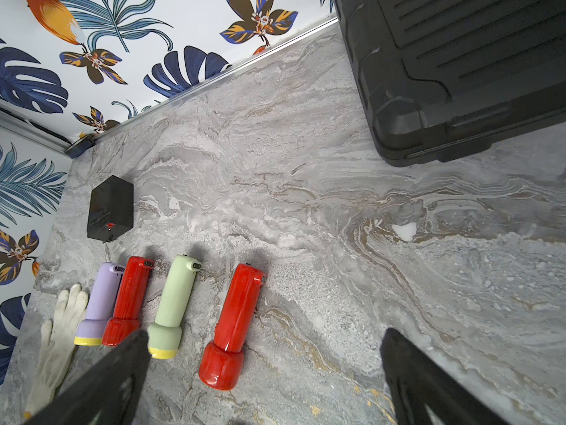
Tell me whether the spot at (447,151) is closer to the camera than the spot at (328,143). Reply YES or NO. YES
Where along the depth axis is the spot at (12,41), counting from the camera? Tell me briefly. 42.0 cm, roughly.
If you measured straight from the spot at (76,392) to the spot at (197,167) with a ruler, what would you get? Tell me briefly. Around 38.6 cm, point to point.
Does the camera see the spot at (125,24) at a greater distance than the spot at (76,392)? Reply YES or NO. YES
